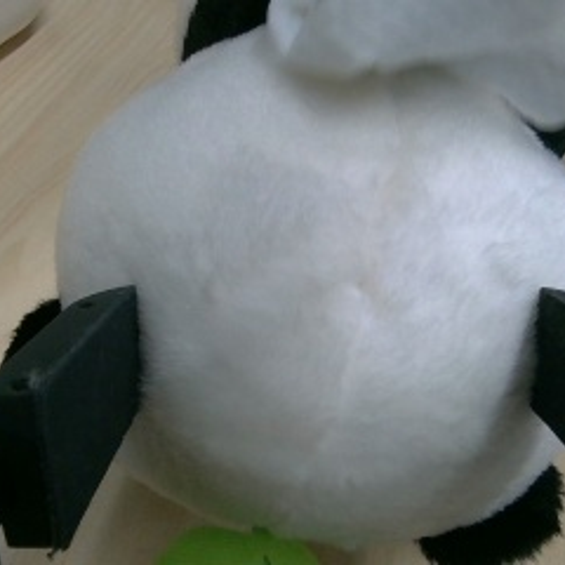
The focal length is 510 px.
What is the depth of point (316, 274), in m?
0.08
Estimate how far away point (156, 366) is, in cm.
8.6
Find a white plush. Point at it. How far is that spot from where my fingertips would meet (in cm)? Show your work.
Where the fingertips would meet: pixel (336, 312), depth ≈ 11.2 cm
White plush: pixel (340, 217), depth ≈ 7.9 cm
Forward = object depth - fingertip depth = 7.9 - 11.2 = -3.3 cm
Right of the fingertips ≈ -0.3 cm
Down from the fingertips ≈ -1.7 cm
Straight-line distance = √(forward² + right² + down²) = √((-3.3)² + (-0.3)² + (-1.7)²) = 3.7 cm
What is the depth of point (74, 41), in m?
0.27
